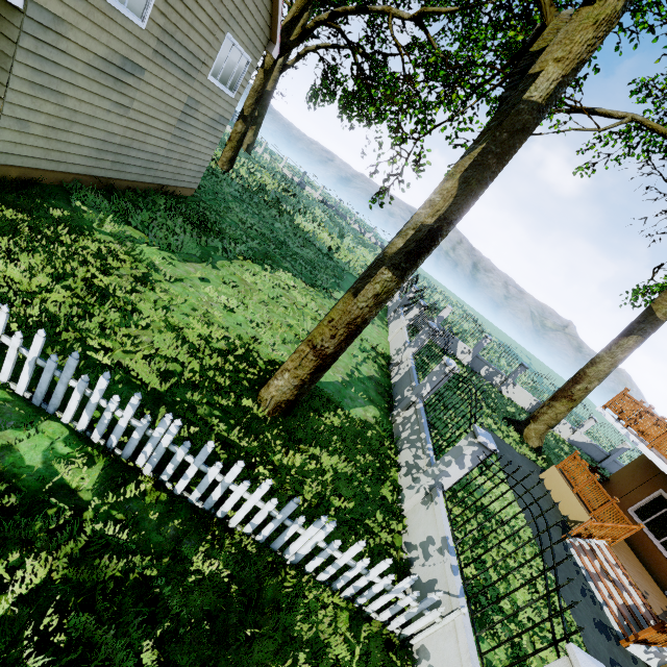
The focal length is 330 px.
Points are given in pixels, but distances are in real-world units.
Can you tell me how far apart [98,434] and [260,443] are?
2.30 m

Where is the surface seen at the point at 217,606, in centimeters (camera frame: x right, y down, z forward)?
(-127, 297, 364)

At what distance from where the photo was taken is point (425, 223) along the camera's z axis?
5062mm

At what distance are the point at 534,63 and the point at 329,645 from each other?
27.6 ft

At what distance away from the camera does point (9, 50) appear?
590 cm

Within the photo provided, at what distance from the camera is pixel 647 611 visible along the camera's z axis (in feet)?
29.0

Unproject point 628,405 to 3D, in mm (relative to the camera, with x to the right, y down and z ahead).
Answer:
(10569, 2591, 11930)

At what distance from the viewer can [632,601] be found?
29.8 feet

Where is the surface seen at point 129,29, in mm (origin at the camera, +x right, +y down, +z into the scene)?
(-4522, -6743, 7402)

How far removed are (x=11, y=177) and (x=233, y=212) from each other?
9431 mm

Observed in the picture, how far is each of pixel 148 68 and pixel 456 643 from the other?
42.6 feet

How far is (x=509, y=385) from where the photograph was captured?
73.8 feet

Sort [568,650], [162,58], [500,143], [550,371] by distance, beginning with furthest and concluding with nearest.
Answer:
1. [550,371]
2. [162,58]
3. [500,143]
4. [568,650]

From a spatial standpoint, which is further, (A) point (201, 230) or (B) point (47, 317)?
(A) point (201, 230)

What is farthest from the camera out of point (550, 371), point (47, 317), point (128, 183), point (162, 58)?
point (550, 371)

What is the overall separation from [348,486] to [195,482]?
9.58 ft

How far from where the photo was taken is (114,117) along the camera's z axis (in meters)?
8.47

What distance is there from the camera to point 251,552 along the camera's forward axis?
426cm

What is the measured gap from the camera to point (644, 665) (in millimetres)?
8117

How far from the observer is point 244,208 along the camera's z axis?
18078 millimetres

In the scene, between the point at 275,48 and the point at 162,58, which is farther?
the point at 275,48

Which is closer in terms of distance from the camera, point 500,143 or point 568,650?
point 568,650

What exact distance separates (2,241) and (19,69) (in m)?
3.28
